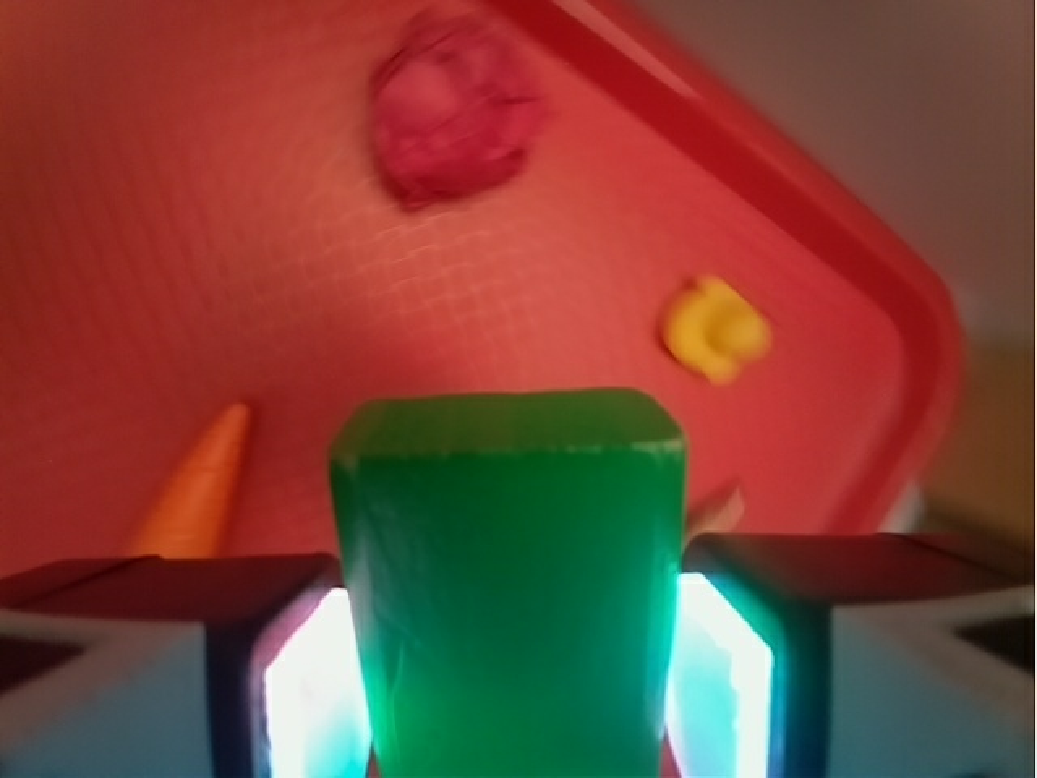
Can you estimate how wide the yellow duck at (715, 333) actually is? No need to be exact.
About 3 cm, judging by the image.

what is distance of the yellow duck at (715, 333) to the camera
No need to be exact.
Estimated at 19 cm.

